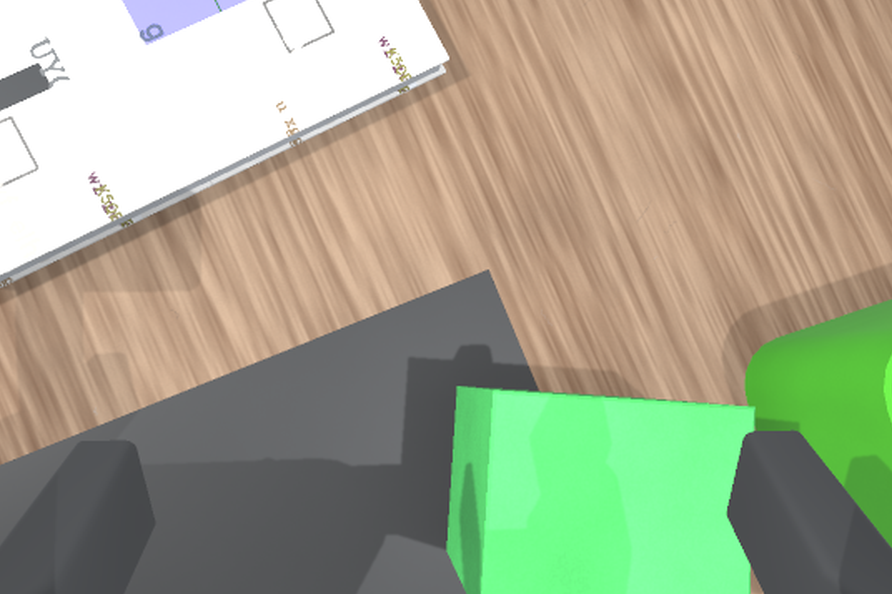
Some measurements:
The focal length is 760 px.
Does the bin at pixel <864, 433> lie left or right of the jaws?
Answer: right
The book at pixel <140, 70> — how much sideways and how much up or down to line up?
Answer: left by 0.093m, up by 0.035m
What is the lateral distance, with direction, from the gripper tips to the box at pixel <598, 509>?
Answer: right by 0.037m
Where does the point at <115, 435> sit, left or right, with respect to the gripper?
Answer: left
Give the along-axis distance from the fingertip plane to the bin at pixel <864, 433>.
Answer: 0.067m
Forward gap along the gripper's axis between gripper tips and the box at pixel <598, 509>?
Answer: 0.040m
What distance is the book at pixel <140, 70> from the camera at?
Answer: 0.237m
